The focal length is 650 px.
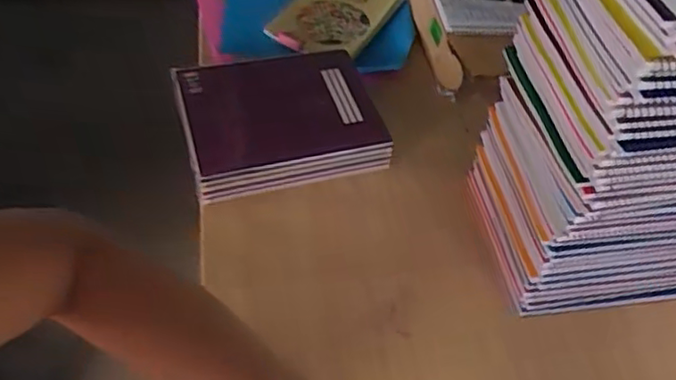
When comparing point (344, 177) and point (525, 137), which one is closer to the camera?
point (525, 137)

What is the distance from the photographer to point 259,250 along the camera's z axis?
819 mm

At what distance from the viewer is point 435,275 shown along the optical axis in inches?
31.38

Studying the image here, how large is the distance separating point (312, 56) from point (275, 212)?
273 millimetres

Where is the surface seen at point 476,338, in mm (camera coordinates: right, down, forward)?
(159, 170, 738)

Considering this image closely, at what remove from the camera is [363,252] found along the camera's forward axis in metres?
0.827

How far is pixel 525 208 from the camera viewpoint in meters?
0.726

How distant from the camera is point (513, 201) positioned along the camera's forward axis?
0.769 m

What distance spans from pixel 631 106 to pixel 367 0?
755 mm

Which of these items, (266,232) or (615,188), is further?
(266,232)

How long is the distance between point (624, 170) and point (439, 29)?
1.814 feet

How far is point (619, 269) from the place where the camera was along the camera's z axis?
28.82 inches

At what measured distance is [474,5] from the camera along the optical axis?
107.5 cm

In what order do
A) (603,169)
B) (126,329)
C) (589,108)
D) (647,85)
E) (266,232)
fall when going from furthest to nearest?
(266,232)
(589,108)
(603,169)
(647,85)
(126,329)

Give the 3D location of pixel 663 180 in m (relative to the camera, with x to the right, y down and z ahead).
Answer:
(0.305, -0.009, 0.605)

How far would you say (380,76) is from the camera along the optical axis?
102.7 centimetres

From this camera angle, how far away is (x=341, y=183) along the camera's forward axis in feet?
2.924

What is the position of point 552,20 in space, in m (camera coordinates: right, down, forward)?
(0.220, -0.174, 0.663)

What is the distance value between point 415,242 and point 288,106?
10.58 inches

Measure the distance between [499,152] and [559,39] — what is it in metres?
0.177

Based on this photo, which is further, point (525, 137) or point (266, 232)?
point (266, 232)

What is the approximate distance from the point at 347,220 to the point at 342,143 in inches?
4.25

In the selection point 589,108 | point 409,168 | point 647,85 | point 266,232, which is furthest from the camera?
point 409,168
